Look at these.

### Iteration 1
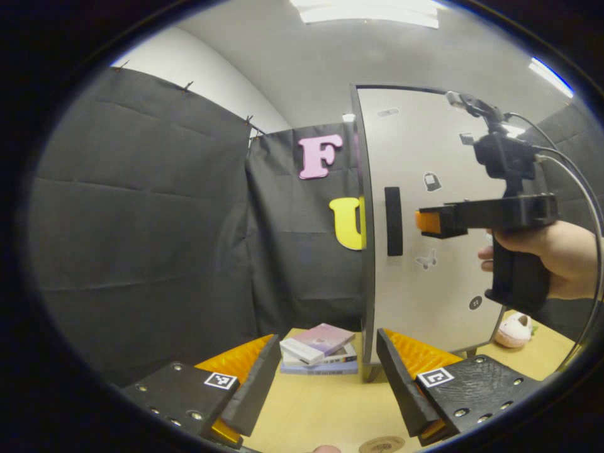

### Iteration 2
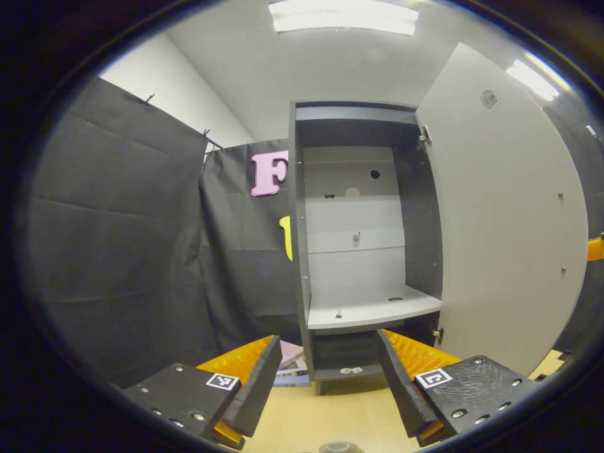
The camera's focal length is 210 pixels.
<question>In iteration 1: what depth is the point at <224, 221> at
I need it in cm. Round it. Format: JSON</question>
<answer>{"estimate_cm": 106}</answer>
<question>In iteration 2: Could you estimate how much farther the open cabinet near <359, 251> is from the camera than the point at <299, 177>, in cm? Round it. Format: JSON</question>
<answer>{"estimate_cm": 17}</answer>
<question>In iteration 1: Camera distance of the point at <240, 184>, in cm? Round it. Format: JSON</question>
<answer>{"estimate_cm": 121}</answer>
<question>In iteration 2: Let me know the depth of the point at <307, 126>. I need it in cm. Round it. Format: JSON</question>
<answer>{"estimate_cm": 55}</answer>
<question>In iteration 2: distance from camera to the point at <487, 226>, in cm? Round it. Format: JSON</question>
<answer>{"estimate_cm": 26}</answer>
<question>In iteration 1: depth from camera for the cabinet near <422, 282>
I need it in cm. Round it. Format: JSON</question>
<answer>{"estimate_cm": 37}</answer>
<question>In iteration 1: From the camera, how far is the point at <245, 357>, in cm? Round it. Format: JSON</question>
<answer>{"estimate_cm": 10}</answer>
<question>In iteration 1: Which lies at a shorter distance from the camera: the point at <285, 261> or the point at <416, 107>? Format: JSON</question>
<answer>{"estimate": "point at <416, 107>"}</answer>
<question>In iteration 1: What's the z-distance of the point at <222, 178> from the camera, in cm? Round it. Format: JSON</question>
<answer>{"estimate_cm": 107}</answer>
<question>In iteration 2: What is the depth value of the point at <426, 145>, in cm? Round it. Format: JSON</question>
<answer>{"estimate_cm": 46}</answer>
